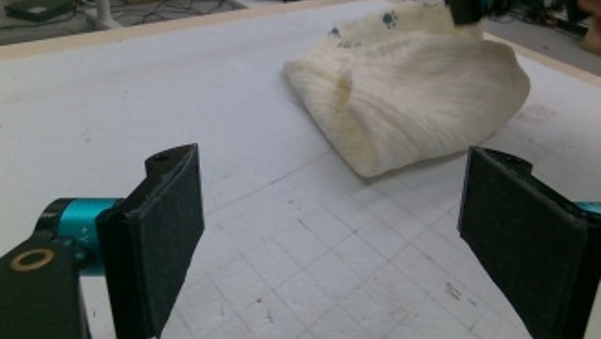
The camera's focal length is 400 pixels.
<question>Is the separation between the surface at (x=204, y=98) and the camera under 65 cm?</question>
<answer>yes</answer>
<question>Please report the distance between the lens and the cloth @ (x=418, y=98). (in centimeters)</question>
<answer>29.2</answer>
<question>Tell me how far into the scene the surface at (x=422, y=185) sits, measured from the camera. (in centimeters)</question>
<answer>26.0</answer>
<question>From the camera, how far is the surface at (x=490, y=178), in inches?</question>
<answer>3.6</answer>
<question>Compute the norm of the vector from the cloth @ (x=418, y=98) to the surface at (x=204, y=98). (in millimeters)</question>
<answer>162</answer>
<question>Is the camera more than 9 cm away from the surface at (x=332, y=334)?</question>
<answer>yes</answer>
